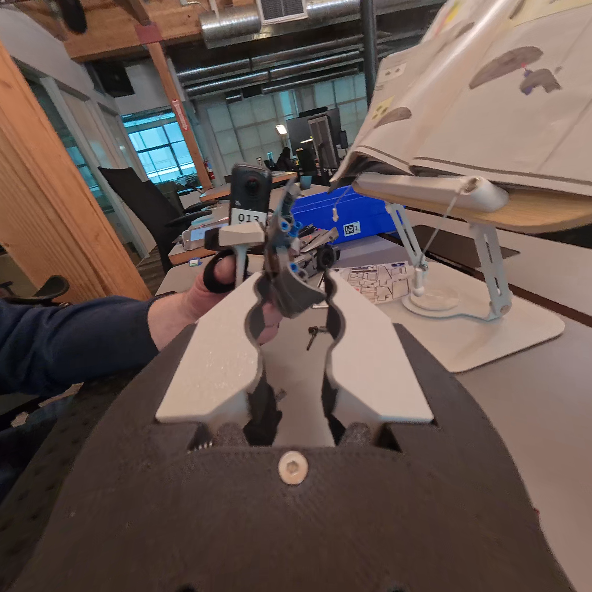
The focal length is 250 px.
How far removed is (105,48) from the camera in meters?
3.625

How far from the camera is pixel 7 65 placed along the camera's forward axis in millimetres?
555

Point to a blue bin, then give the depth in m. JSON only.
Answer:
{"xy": [346, 211], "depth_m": 0.601}

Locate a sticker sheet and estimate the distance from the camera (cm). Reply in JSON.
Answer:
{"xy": [378, 281], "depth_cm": 43.3}

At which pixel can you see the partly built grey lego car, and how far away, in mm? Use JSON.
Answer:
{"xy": [315, 249], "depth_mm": 507}

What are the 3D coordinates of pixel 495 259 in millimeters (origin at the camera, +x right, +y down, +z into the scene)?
(200, -36, 248)

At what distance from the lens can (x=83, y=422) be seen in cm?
27.8

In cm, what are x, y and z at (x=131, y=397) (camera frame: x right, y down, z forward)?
(-4.4, 2.7, 6.6)

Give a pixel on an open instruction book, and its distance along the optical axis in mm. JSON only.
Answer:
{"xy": [480, 96], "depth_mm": 191}

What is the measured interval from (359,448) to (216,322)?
0.063 m

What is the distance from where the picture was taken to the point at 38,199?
1.874 ft

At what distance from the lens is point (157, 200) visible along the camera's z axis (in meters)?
1.672

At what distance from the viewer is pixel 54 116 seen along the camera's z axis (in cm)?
335.8

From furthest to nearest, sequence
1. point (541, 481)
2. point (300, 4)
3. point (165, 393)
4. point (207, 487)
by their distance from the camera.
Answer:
point (300, 4), point (541, 481), point (165, 393), point (207, 487)

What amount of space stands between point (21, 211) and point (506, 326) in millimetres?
951

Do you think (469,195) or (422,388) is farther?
(469,195)

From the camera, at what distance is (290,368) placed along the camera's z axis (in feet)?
1.017

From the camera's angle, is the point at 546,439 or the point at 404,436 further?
the point at 546,439

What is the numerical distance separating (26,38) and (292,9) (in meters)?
3.267

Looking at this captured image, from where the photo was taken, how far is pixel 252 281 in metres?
0.118

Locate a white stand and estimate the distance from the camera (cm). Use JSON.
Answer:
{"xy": [474, 330], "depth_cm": 29.3}

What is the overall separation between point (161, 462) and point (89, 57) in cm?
598.7
